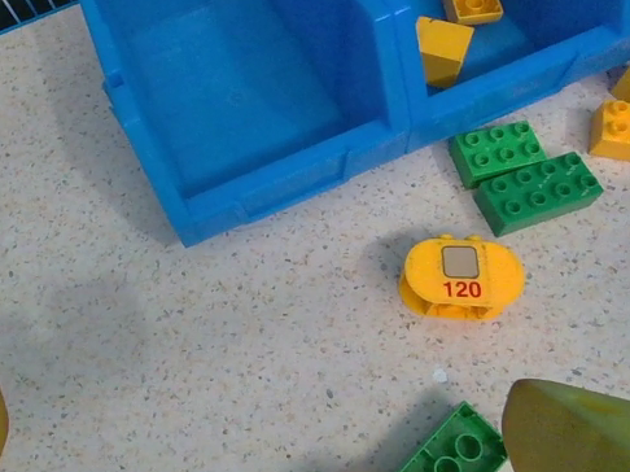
Question: Suppose a half-photo thumbnail must include the green lego @ [464, 454]. Which half, left or right, should it show?
Answer: Right.

Question: To keep the green brick @ [533, 195] in the shot while discarding one half, left or right, which half goes?
Answer: Left.

Question: Is pulling the yellow brick @ [625, 127] to the right in the photo a way to move it away from the green lego @ [464, 454]?
Answer: Yes.

